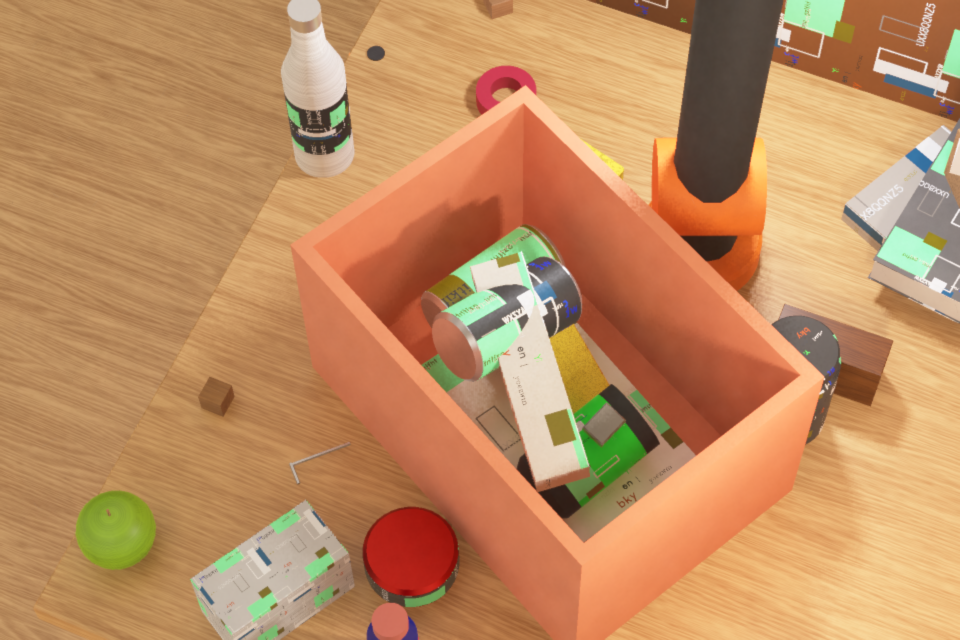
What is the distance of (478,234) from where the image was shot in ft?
6.29

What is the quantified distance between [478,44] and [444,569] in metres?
0.60

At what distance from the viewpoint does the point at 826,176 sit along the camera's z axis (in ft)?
6.60

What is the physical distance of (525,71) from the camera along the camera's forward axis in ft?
6.75

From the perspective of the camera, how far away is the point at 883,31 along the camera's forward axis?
1.97 m

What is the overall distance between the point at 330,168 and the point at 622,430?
1.458 ft

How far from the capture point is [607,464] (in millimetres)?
1756

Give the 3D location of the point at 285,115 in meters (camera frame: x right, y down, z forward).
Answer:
(-0.301, -0.317, 3.143)

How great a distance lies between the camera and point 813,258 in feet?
6.45

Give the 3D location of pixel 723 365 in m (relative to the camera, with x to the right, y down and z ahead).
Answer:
(0.213, 0.040, 1.770)

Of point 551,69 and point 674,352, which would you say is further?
point 551,69

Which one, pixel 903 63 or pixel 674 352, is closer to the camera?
pixel 674 352

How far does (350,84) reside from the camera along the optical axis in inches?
81.68

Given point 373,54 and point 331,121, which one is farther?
point 373,54

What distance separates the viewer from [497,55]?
2090mm

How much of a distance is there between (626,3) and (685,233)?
344mm

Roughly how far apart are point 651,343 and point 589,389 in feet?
0.28
